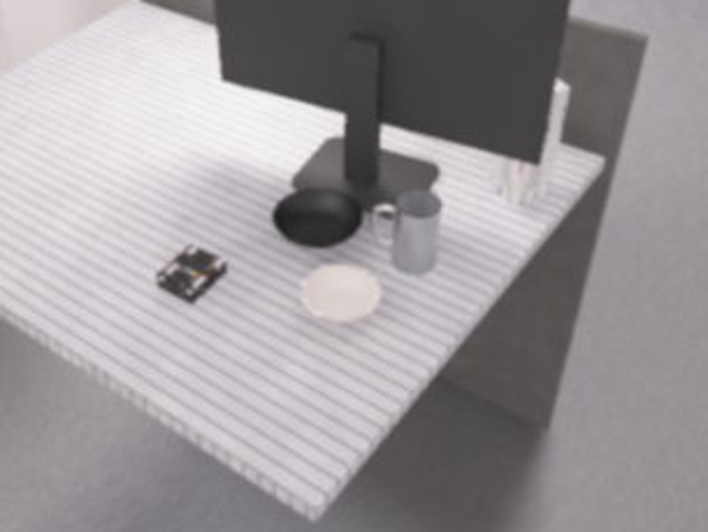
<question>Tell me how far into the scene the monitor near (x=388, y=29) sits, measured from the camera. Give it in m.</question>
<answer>approx. 1.39 m</answer>
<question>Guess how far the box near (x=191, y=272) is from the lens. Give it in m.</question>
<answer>approx. 1.38 m</answer>
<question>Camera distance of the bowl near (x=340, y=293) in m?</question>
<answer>approx. 1.39 m</answer>
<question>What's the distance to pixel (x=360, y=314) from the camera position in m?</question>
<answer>approx. 1.32 m</answer>
